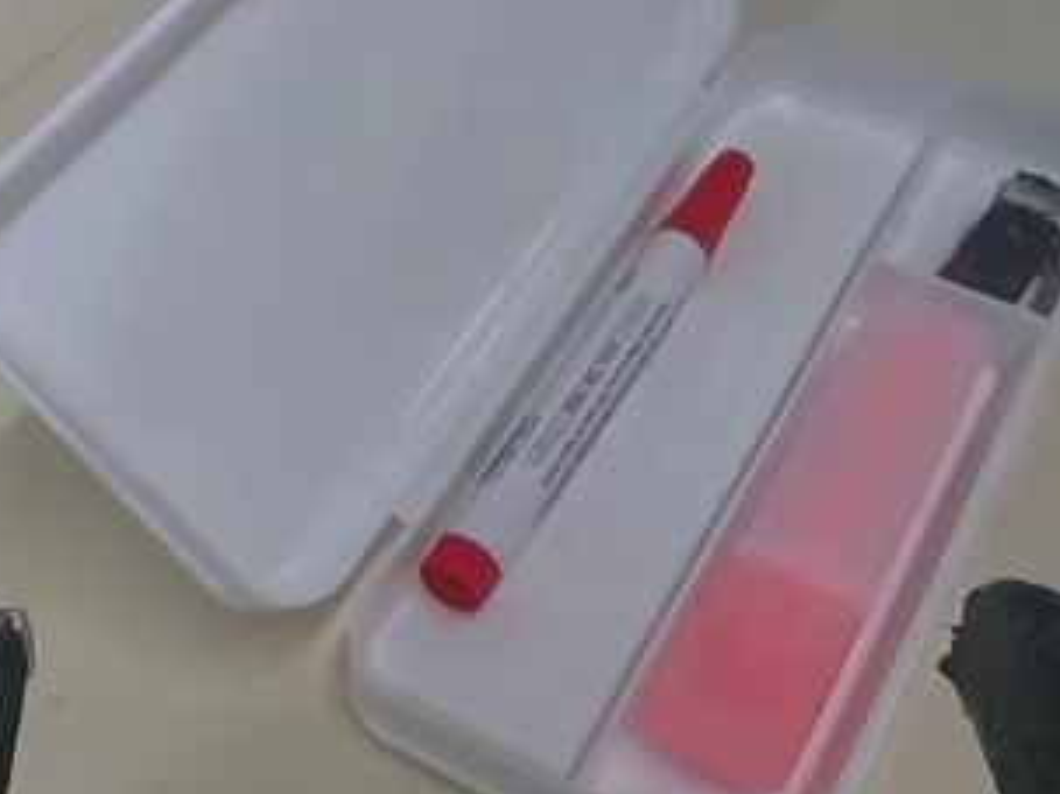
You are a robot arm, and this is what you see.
(1) I'm trying to figure out if the red marker at (596,372) or the pink highlighter at (746,676) is closer to the camera. Which?
Solution: The pink highlighter.
(2) What width must the gripper clear to close on the pink highlighter at (746,676) (centimetres)?
Solution: 2.7 centimetres.
(3) How far is the pink highlighter at (746,676) to the red marker at (596,372) (centimetres)?
Solution: 6.9 centimetres.
